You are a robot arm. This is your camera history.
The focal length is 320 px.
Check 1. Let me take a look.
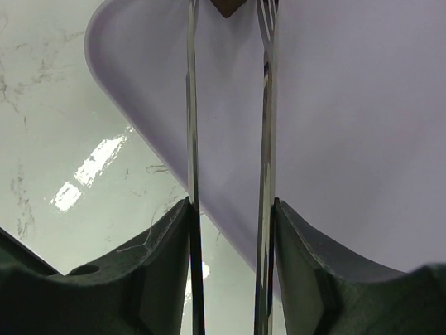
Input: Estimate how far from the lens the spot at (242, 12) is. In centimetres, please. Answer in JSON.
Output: {"answer_cm": 20.2}
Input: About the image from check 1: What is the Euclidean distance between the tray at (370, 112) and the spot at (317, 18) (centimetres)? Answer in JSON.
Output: {"answer_cm": 7.0}
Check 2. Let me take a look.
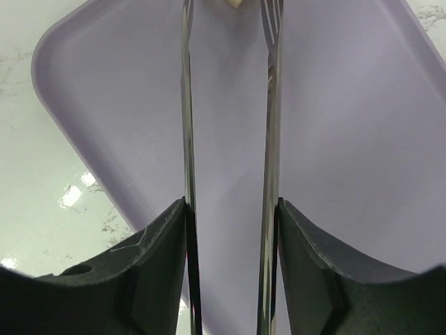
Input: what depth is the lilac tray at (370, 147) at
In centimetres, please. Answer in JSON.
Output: {"answer_cm": 20.9}
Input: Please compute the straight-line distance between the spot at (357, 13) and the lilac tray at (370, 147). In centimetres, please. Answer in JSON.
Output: {"answer_cm": 8.7}
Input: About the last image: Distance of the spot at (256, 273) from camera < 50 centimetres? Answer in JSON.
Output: {"answer": true}
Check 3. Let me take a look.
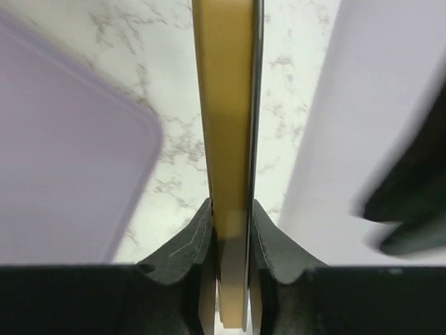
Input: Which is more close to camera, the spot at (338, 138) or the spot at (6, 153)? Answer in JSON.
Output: {"answer": "spot at (6, 153)"}
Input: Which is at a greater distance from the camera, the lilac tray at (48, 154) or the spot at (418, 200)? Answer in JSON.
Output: {"answer": "lilac tray at (48, 154)"}
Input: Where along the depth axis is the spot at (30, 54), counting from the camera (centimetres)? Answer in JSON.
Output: {"answer_cm": 24.9}
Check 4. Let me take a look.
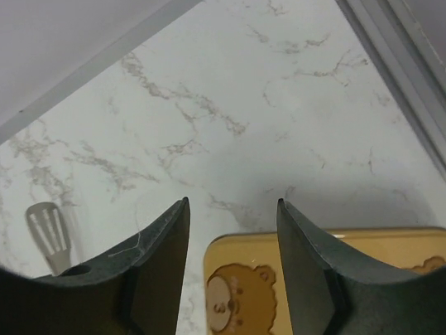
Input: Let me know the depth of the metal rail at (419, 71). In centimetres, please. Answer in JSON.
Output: {"answer_cm": 28.1}
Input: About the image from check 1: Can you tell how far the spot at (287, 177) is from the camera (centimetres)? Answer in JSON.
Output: {"answer_cm": 21.2}
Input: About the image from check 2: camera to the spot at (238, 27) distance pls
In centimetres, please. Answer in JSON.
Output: {"answer_cm": 20.6}
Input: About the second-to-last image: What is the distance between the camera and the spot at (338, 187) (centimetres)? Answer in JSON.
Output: {"answer_cm": 62.5}
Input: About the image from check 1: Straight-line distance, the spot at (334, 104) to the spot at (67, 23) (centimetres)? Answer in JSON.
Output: {"answer_cm": 17.7}
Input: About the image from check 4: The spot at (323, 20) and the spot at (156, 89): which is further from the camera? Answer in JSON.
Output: {"answer": "spot at (156, 89)"}
